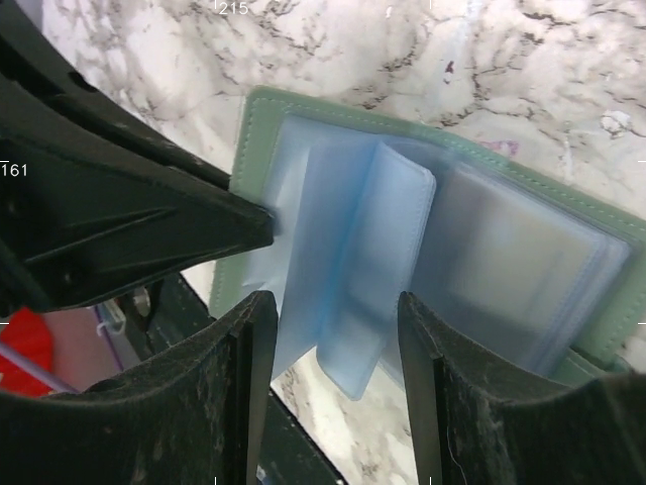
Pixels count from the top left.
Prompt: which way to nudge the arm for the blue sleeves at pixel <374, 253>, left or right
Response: Right.

